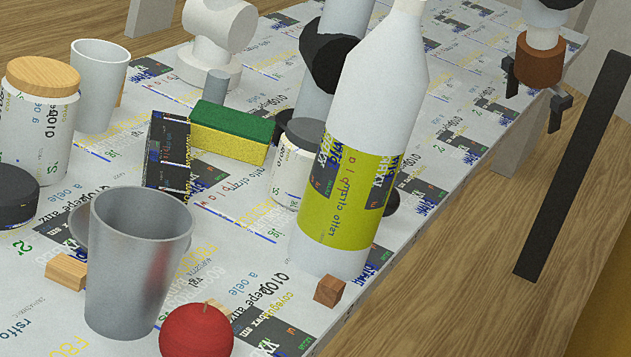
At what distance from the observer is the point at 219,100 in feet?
4.16

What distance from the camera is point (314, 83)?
1.25 metres

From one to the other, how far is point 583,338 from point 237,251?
44.18 inches

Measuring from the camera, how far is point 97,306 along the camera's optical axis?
82.2 centimetres

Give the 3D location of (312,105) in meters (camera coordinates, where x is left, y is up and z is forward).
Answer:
(0.004, 0.096, 1.257)

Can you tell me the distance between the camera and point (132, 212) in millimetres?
857

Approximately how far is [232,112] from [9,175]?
360 mm

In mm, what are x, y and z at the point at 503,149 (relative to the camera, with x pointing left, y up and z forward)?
(-680, 104, 3442)

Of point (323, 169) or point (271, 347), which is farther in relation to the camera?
point (323, 169)

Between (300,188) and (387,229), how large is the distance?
0.409ft

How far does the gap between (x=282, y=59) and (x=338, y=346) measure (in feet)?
2.92

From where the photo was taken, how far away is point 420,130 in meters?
1.49

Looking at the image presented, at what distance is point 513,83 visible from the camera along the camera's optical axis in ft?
4.49

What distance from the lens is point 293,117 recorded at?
1.28m

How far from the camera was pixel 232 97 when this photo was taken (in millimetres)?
1398

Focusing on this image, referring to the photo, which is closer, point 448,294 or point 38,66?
point 38,66

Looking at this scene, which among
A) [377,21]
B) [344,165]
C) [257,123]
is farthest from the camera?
[377,21]
